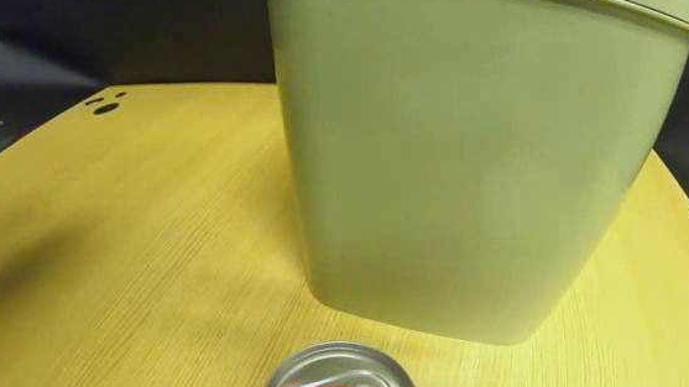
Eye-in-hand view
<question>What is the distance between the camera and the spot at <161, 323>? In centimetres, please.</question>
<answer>24.6 cm</answer>
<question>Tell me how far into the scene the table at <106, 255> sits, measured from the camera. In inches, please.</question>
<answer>12.1 in</answer>
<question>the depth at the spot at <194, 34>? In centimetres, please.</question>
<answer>59.5 cm</answer>
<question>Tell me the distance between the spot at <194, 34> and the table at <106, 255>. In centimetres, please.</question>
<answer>47.3 cm</answer>
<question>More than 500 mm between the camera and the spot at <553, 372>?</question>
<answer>no</answer>
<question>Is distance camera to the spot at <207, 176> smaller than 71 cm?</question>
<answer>yes</answer>
